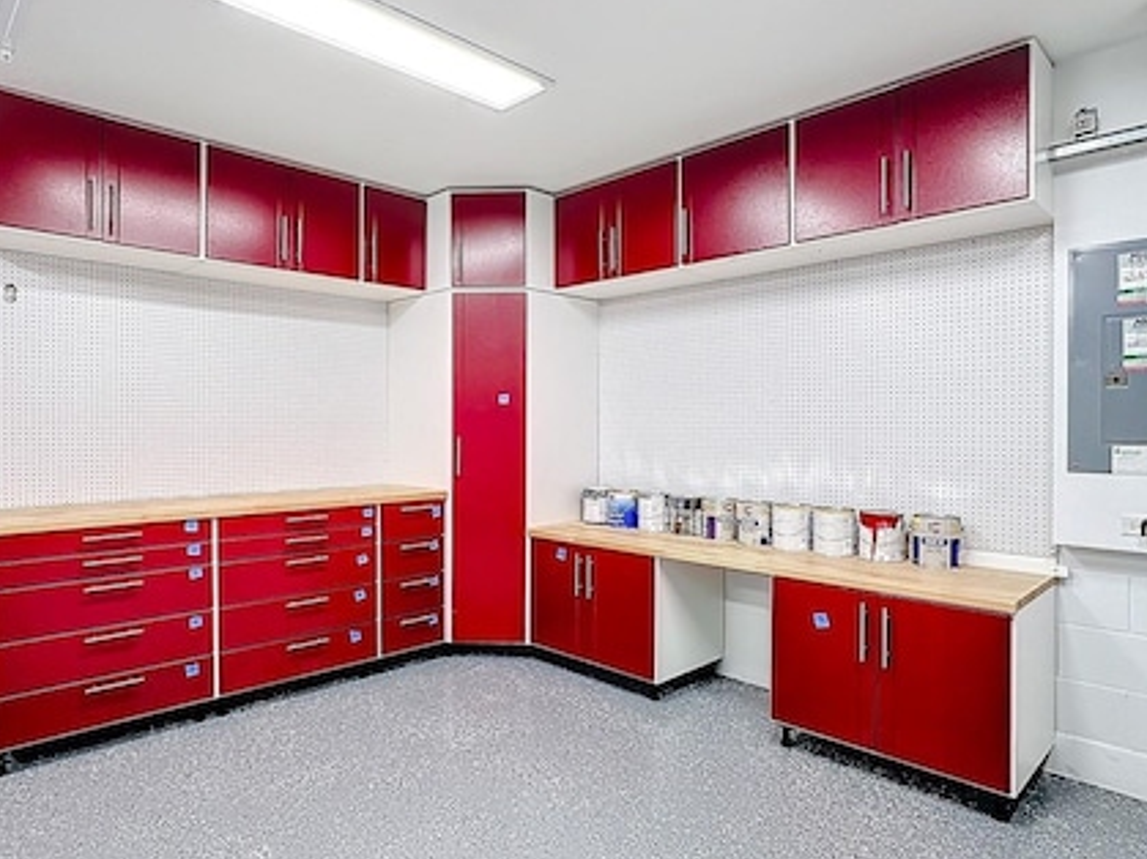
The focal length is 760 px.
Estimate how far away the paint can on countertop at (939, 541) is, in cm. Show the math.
Endpoints: (936, 514), (937, 567)
Actual size ≈ 22.2 cm
Size in the image = √((937 − 936)² + (567 − 514)²) = 53 px
Depth = focal length × actual size / size in the image = 760 × 22.2 / 53 = 318.3 cm
